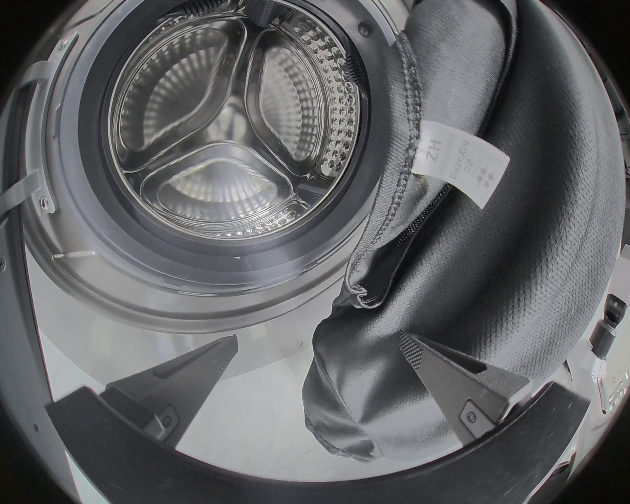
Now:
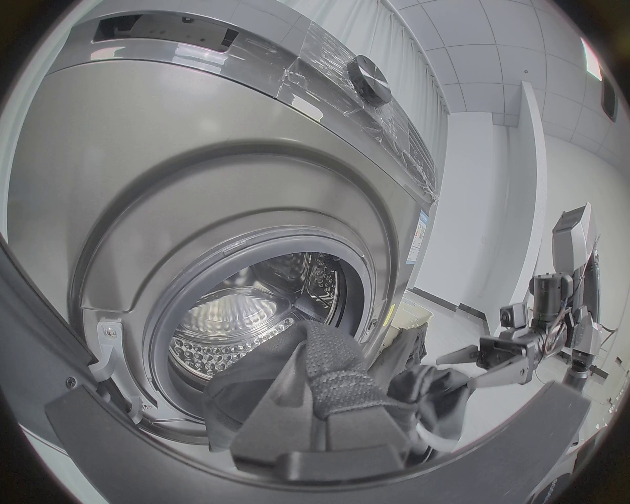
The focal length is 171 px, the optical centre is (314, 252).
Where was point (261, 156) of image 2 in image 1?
out of view
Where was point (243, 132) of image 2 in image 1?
out of view
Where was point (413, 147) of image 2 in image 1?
out of view
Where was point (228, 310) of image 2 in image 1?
[217, 182]
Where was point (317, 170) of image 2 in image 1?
out of view
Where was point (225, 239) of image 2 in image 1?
out of view
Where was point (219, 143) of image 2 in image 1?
out of view
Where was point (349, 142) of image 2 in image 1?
out of view
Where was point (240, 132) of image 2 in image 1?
out of view
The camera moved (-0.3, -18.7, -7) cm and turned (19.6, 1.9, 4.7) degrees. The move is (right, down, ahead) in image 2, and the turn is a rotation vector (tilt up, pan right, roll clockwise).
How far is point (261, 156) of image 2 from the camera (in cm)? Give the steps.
Same point in image 1: out of view, so can't triangulate
Depth by eye ≈ 11.7 cm
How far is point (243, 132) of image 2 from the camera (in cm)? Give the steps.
Same point in image 1: out of view, so can't triangulate
Depth by eye ≈ 9.7 cm
